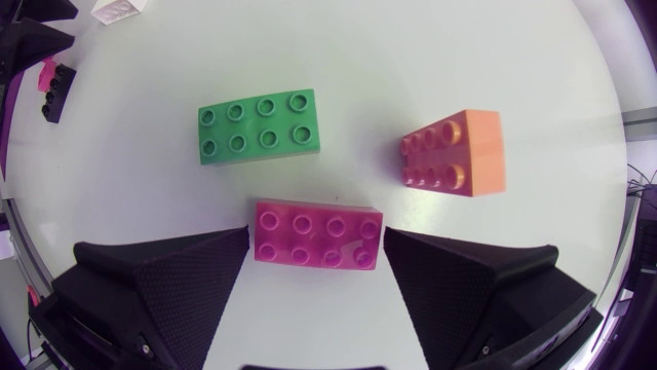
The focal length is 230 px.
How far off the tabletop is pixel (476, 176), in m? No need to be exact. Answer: It's 0.06 meters up.
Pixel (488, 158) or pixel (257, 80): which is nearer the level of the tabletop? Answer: Pixel (257, 80) is lower.
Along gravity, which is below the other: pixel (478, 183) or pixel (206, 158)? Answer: Pixel (206, 158) is lower.
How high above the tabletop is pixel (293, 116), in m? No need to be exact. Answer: Its height is 0.02 meters.
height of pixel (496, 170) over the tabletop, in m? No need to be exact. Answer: Its height is 0.06 meters.
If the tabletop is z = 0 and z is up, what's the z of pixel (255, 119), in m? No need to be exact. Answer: Its height is 0.02 meters.
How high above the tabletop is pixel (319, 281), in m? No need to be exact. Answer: It's 0.00 meters up.
